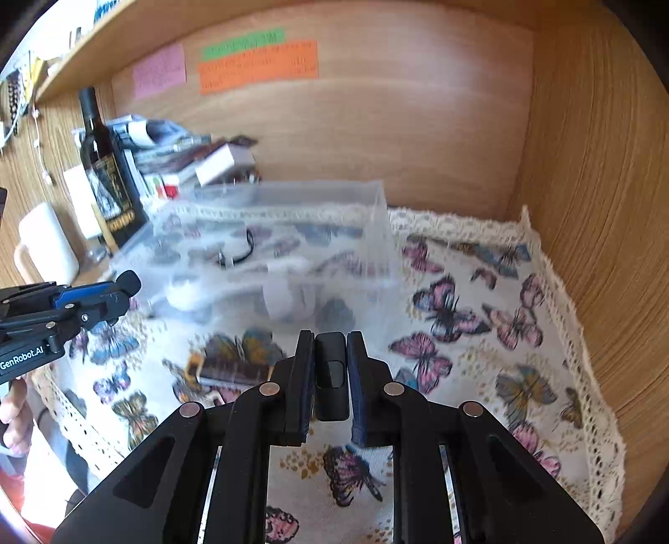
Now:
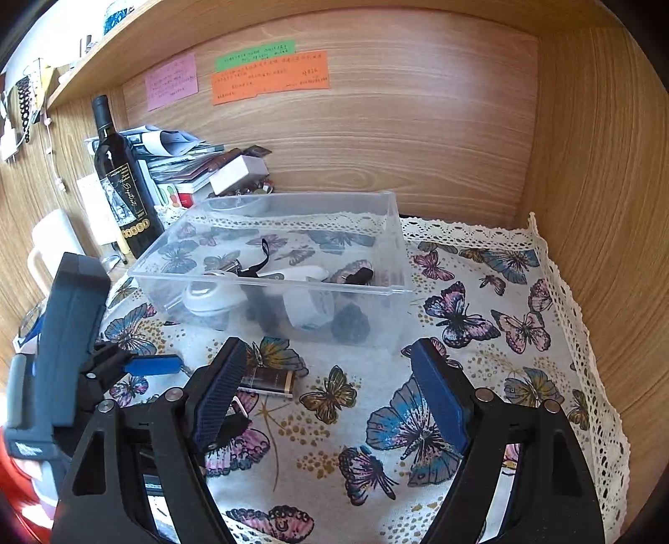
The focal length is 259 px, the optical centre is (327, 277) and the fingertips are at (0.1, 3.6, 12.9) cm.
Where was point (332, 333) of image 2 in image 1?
[316, 327]
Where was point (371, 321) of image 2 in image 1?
[357, 314]
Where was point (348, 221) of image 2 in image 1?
[335, 212]
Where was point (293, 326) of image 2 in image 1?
[272, 319]
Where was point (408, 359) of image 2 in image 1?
[395, 354]
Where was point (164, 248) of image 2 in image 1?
[149, 240]
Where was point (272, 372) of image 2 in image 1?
[253, 367]
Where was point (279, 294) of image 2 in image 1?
[260, 287]
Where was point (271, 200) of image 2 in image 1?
[256, 191]
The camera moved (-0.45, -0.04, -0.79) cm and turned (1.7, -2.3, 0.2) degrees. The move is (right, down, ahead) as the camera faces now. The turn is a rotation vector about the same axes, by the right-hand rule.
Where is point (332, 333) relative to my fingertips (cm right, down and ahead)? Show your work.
In image 1: (316, 327)
Lens distortion: small
With the camera's turn undone = (316, 327) rotated by (-1.7, 2.3, -0.2) degrees = (327, 335)
Disparity in x = 327 - 332 = -5 px, too small to triangulate
Depth ≈ 20.6 cm
Right of the camera = (x - centre x) * depth / focal length = (332 - 327) * 20.6 / 259 = 0.4 cm
Down from the camera = (y - centre y) * depth / focal length = (333 - 277) * 20.6 / 259 = 4.5 cm
Offset = (right, down, depth) - fingertips = (0.4, 4.5, 20.6) - (0.1, 3.6, 12.9) = (0.3, 0.9, 7.7) cm
Between the fingers? no
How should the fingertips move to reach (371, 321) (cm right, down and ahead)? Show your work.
In image 1: (357, 314)
Lens distortion: small
With the camera's turn undone = (357, 314) rotated by (-1.7, 2.3, -0.2) degrees = (368, 322)
Disparity in x = 368 - 371 = -3 px, too small to triangulate
Depth ≈ 18.7 cm
Right of the camera = (x - centre x) * depth / focal length = (371 - 327) * 18.7 / 259 = 3.2 cm
Down from the camera = (y - centre y) * depth / focal length = (321 - 277) * 18.7 / 259 = 3.2 cm
Offset = (right, down, depth) - fingertips = (3.2, 3.2, 18.7) - (0.1, 3.6, 12.9) = (3.1, -0.4, 5.8) cm
Between the fingers? no
